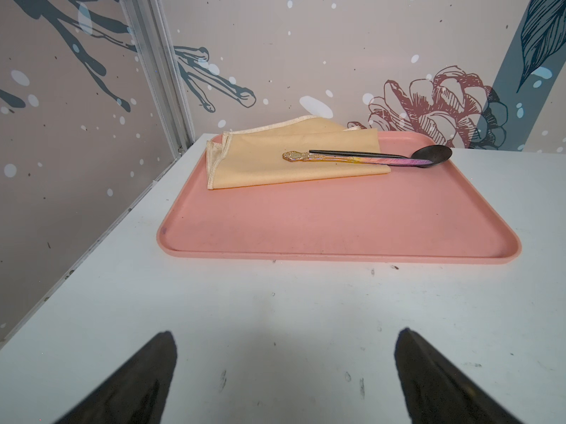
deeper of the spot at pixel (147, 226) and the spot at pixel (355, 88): the spot at pixel (355, 88)
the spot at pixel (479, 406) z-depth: 61 millimeters
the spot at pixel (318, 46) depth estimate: 378 millimeters
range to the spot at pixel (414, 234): 265 millimeters
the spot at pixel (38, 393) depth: 172 millimeters
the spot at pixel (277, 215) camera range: 292 millimeters
